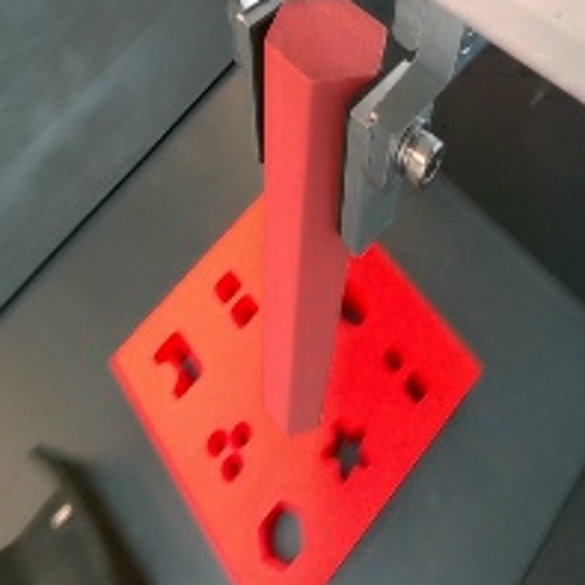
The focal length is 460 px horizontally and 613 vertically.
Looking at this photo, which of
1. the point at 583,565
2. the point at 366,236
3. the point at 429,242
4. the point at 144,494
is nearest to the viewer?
the point at 366,236

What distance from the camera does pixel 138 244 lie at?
51.3 centimetres

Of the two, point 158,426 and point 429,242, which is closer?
point 158,426

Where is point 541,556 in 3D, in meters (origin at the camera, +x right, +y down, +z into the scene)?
(0.202, 0.161, 0.376)

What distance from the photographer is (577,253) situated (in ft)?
1.359

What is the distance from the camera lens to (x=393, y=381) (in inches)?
15.29

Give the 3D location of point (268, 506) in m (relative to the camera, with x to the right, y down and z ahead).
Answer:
(-0.019, 0.127, 0.372)

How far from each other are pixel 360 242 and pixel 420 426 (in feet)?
0.877

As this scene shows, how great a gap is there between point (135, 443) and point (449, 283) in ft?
1.078

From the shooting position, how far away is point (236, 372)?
1.333 feet

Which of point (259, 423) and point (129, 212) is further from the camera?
point (129, 212)

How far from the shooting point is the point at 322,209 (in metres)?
0.143

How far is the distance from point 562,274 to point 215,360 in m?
0.332

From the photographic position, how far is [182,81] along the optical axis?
1.786ft

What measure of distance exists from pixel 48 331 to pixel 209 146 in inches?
9.10

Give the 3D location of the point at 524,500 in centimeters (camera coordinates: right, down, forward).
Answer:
(19.8, 13.3, 39.6)

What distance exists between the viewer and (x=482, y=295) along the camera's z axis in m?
0.450

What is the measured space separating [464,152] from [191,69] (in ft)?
1.053

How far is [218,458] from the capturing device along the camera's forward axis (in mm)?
387

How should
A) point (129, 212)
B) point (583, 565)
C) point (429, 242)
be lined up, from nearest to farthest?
point (583, 565) → point (429, 242) → point (129, 212)

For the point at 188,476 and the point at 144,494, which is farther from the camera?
the point at 144,494

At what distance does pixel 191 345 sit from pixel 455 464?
0.247 metres

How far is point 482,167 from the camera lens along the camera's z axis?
1.475 ft
